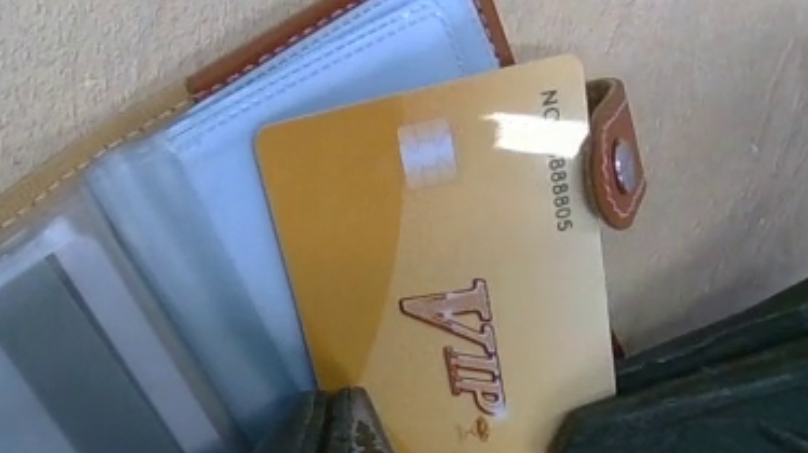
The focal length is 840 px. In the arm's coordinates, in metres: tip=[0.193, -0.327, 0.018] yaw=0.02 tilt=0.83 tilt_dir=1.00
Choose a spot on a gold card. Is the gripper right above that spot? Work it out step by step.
Gold card: pixel (452, 300)
Where the gripper would land: (309, 395)
Offset right in the picture ≈ 0.017 m
Offset up in the picture ≈ 0.020 m
Picture right, in the arm's axes = (cos(yaw), sin(yaw)) = (cos(0.02), sin(0.02)) = (1.000, 0.020)
Picture up, in the arm's axes = (-sin(yaw), cos(yaw)) = (-0.020, 1.000)
Move = offset right × picture right + offset up × picture up = 0.017 × (1.000, 0.020) + 0.020 × (-0.020, 1.000) = (0.017, 0.020) m
Target = tip + move = (0.193, -0.327) + (0.017, 0.020) = (0.210, -0.307) m
Length of the move = √(0.017² + 0.020²) = 0.026 m
Lined up (within 0.02 m)? 0.026 ≥ 0.02, so no
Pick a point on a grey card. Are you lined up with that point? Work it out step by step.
Grey card: pixel (87, 367)
Where the gripper would land: (309, 395)
Offset right in the picture ≈ -0.043 m
Offset up in the picture ≈ 0.016 m
Picture right, in the arm's axes = (cos(yaw), sin(yaw)) = (cos(0.02), sin(0.02)) = (1.000, 0.020)
Picture up, in the arm's axes = (-sin(yaw), cos(yaw)) = (-0.020, 1.000)
Move = offset right × picture right + offset up × picture up = -0.043 × (1.000, 0.020) + 0.016 × (-0.020, 1.000) = (-0.043, 0.015) m
Target = tip + move = (0.193, -0.327) + (-0.043, 0.015) = (0.150, -0.312) m
Length of the move = √((-0.043)² + 0.015²) = 0.046 m
Lined up (within 0.02 m)? 0.046 ≥ 0.02, so no
